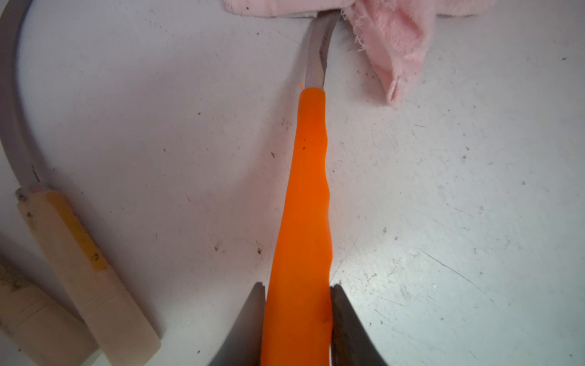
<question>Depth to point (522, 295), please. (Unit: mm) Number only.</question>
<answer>140</answer>
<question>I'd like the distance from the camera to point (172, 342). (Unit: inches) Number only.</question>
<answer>5.7</answer>
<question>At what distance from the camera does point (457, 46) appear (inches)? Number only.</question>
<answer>5.8</answer>
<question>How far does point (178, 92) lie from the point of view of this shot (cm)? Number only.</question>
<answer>15.1</answer>
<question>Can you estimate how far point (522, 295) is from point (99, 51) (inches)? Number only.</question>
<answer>13.6</answer>
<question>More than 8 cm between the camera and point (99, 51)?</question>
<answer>yep</answer>
